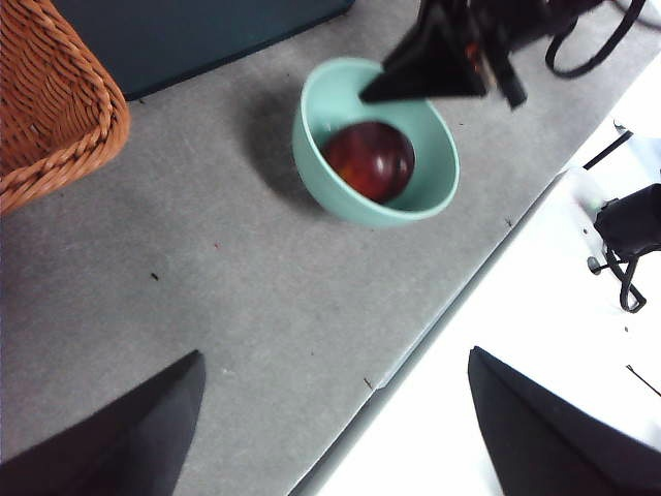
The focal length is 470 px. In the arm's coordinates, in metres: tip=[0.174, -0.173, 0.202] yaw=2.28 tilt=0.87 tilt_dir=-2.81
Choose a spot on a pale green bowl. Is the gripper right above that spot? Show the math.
Pale green bowl: pixel (332, 105)
Going straight down, the gripper lands at: (217, 420)
Gap right in the image ≈ 0.050 m
Gap up in the image ≈ 0.209 m
Image right, in the arm's axes = (cos(yaw), sin(yaw)) = (cos(2.28), sin(2.28)) = (-0.651, 0.759)
Image up, in the arm's axes = (-sin(yaw), cos(yaw)) = (-0.759, -0.651)
Move = gap right × image right + gap up × image up = 0.050 × (-0.651, 0.759) + 0.209 × (-0.759, -0.651) = (-0.191, -0.098) m
Target = tip + move = (0.174, -0.173) + (-0.191, -0.098) = (-0.017, -0.271) m
Length of the move = √((-0.191)² + (-0.098)²) = 0.215 m
Lined up (within 0.02 m)? 0.215 ≥ 0.02, so no
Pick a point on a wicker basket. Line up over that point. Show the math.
Wicker basket: pixel (65, 118)
Going straight down, the gripper lands at: (217, 420)
Gap right in the image ≈ -0.106 m
Gap up in the image ≈ 0.149 m
Image right, in the arm's axes = (cos(yaw), sin(yaw)) = (cos(2.28), sin(2.28)) = (-0.651, 0.759)
Image up, in the arm's axes = (-sin(yaw), cos(yaw)) = (-0.759, -0.651)
Move = gap right × image right + gap up × image up = -0.106 × (-0.651, 0.759) + 0.149 × (-0.759, -0.651) = (-0.044, -0.177) m
Target = tip + move = (0.174, -0.173) + (-0.044, -0.177) = (0.130, -0.350) m
Length of the move = √((-0.044)² + (-0.177)²) = 0.182 m
Lined up before the move (within 0.02 m)? 0.182 ≥ 0.02, so no
